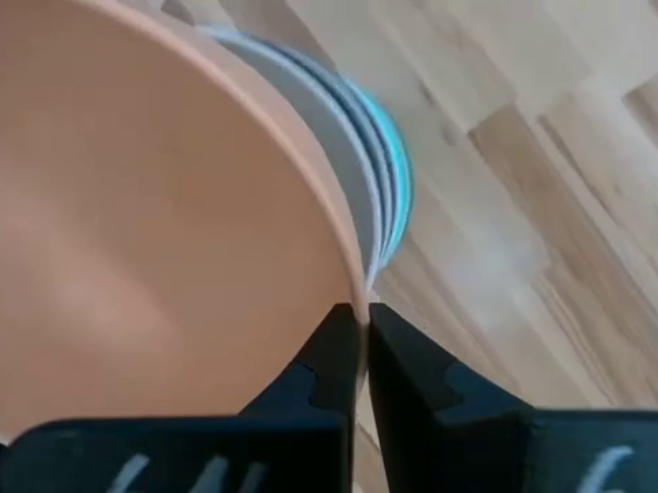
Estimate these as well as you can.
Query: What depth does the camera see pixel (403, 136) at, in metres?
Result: About 0.351 m from the camera.
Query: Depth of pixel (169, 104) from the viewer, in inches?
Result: The camera is 4.3 in from pixel (169, 104).
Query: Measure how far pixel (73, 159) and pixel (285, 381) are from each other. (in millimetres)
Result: Close to 102 mm.
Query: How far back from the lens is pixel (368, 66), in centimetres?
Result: I'd estimate 34.7 cm.
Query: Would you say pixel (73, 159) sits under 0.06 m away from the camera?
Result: No.
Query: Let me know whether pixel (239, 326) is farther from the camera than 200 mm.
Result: No.
